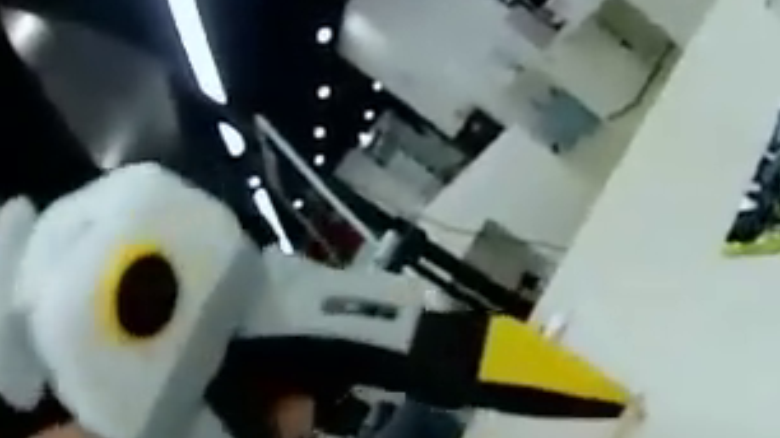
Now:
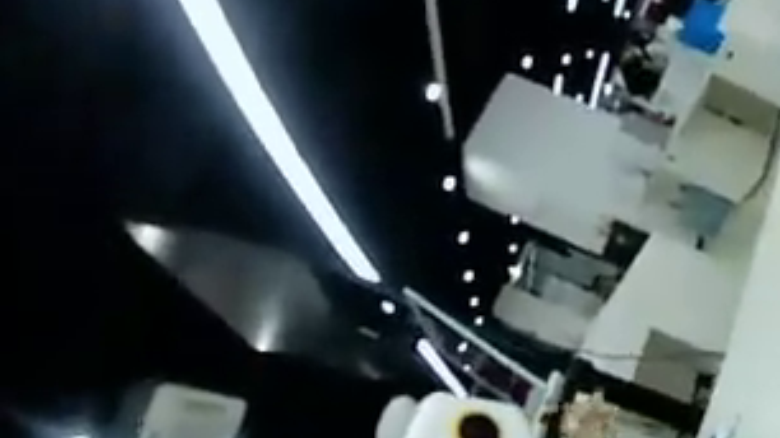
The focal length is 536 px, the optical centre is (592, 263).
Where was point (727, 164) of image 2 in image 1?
[603, 81]
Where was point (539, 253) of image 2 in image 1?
[393, 124]
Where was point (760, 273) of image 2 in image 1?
[622, 178]
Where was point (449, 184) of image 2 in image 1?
[324, 36]
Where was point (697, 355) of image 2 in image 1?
[529, 252]
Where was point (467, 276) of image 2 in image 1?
[318, 132]
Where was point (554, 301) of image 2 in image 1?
[396, 175]
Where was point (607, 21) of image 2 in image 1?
out of view
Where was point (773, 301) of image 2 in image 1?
[631, 207]
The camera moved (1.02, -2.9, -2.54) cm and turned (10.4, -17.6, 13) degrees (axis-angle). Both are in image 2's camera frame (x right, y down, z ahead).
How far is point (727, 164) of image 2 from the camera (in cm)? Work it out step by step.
Match in image 1: (603, 81)
Lens distortion: too large to triangulate
Depth by eye ≈ 373.1 cm
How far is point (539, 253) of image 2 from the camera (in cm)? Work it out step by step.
Match in image 1: (393, 124)
Lens distortion: too large to triangulate
Depth by eye ≈ 521.1 cm
